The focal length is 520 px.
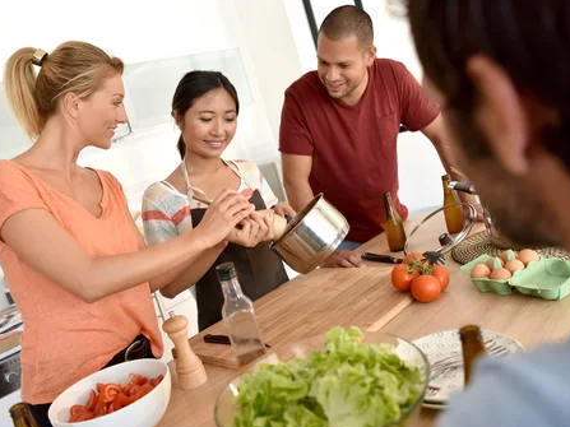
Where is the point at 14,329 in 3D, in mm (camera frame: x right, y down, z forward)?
(-1330, 571, 2482)

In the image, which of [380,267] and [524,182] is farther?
[380,267]

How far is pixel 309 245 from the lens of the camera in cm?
135

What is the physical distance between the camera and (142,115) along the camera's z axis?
141 inches

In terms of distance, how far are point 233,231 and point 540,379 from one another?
1112 mm

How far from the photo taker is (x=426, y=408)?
2.80ft

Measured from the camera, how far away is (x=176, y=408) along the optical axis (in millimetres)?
1068

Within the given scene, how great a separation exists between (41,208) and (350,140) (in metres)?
1.48

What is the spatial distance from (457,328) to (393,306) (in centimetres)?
19

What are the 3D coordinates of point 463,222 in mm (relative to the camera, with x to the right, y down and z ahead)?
(604, 30, 1811)

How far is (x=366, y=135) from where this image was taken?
235 cm

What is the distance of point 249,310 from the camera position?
3.86 ft

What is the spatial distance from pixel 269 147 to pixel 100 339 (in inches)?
140

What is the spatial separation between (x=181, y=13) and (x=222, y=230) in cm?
344

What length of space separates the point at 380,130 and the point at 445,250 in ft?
3.03

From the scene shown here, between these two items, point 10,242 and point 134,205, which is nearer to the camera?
point 10,242

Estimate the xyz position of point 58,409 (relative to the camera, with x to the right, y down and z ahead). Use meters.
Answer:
(-0.45, 0.39, 1.00)

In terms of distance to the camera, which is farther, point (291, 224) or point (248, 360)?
point (291, 224)

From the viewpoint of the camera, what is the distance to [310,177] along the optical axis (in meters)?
2.45

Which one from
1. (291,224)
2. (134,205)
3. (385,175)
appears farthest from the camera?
(134,205)

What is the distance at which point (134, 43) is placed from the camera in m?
3.95

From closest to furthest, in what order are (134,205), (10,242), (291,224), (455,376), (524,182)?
(524,182) < (455,376) < (10,242) < (291,224) < (134,205)

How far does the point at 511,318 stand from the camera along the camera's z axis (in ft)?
3.62
